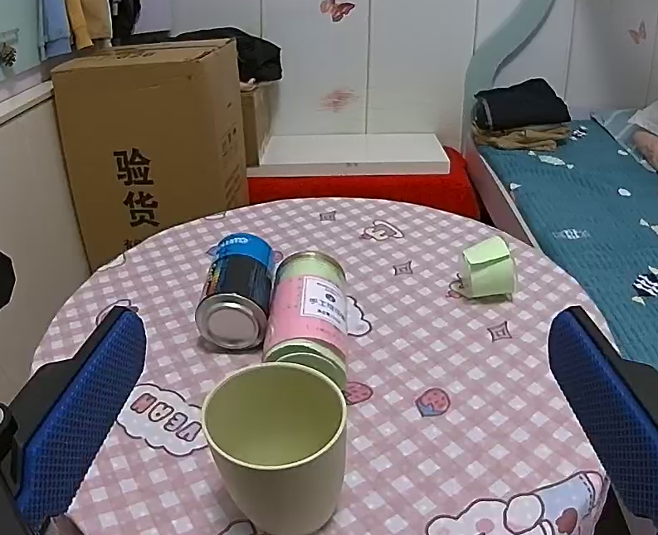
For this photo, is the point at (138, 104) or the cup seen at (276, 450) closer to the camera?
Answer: cup seen at (276, 450)
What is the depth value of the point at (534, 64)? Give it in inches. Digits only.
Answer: 67.9
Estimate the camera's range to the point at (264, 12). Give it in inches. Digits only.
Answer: 65.6
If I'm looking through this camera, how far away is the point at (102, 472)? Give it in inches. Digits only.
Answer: 13.5
